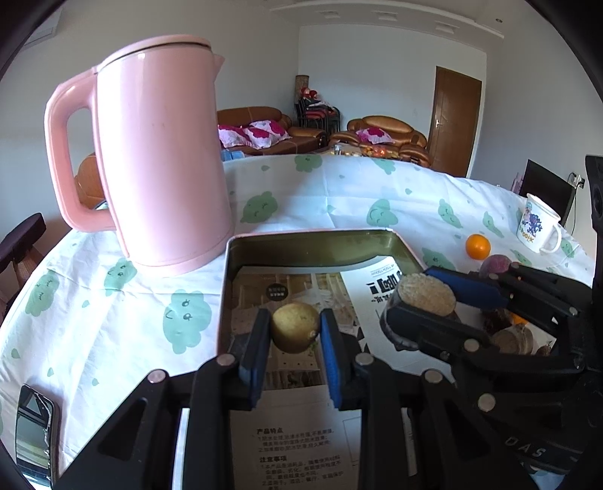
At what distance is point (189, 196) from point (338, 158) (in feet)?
0.827

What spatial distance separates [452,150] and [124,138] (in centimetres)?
454.1

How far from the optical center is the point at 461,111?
2.582m

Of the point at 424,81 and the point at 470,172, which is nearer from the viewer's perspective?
the point at 424,81

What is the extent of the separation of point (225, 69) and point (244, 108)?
66.0cm

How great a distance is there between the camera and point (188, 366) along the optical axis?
0.454ft

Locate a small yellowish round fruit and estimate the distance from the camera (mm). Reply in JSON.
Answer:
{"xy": [295, 327], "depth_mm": 104}

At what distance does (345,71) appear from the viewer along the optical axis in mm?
3094

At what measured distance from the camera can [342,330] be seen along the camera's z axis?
167 millimetres

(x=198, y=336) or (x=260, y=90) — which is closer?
(x=198, y=336)

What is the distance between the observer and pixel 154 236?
19.1 cm

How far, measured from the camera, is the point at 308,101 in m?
3.362

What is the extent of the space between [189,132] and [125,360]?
0.197 meters

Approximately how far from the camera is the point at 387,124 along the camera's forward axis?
306.4 cm

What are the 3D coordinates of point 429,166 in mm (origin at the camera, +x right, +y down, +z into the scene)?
(1916, -1295, 2684)

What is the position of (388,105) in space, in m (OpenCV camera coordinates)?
(1.638, -2.669, 3.153)

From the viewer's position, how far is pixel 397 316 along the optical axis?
0.103 meters

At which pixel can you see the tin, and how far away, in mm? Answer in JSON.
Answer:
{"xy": [312, 241], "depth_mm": 200}

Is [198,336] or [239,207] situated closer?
[198,336]
